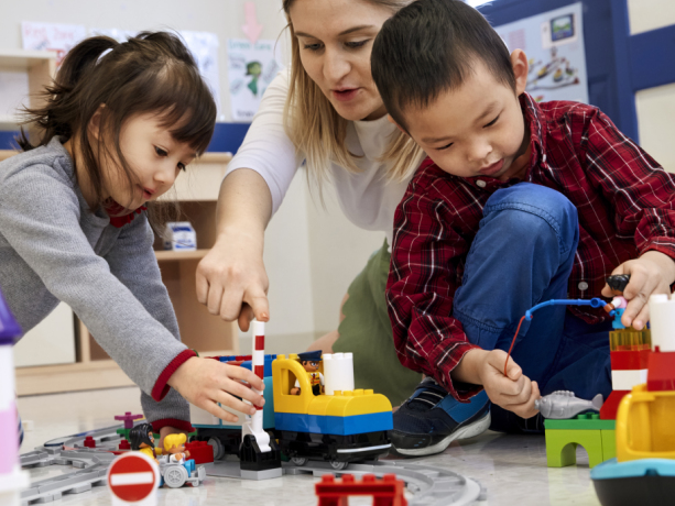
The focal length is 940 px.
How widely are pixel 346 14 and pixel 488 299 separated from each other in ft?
1.32

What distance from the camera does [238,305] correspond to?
3.36 ft

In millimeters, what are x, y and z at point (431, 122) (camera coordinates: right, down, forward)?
(97, -136, 981)

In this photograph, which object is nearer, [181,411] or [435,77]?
[435,77]

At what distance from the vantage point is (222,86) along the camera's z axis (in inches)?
131

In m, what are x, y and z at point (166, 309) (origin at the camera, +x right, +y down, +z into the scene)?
(-0.24, 0.08, 1.32)

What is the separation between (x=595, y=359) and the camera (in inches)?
43.1

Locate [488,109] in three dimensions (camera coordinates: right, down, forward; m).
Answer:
(0.16, -0.15, 0.98)

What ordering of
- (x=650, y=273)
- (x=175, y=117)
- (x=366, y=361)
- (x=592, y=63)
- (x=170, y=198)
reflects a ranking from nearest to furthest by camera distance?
(x=650, y=273) → (x=175, y=117) → (x=366, y=361) → (x=170, y=198) → (x=592, y=63)

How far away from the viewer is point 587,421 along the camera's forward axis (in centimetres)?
87

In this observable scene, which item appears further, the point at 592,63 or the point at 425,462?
the point at 592,63

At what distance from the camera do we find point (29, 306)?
3.85 feet

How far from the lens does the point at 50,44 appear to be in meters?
3.00

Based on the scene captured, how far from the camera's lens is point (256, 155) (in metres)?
1.32

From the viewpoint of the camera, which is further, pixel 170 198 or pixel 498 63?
pixel 170 198

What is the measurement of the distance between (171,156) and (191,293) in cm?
158

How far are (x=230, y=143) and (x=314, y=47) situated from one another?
83.2 inches

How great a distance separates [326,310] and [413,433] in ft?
7.70

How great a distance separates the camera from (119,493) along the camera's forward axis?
0.59m

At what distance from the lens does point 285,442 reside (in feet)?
3.16

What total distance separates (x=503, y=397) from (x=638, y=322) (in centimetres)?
17

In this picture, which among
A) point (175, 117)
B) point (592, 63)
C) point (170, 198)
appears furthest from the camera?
point (592, 63)

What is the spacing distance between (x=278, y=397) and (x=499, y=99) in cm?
39
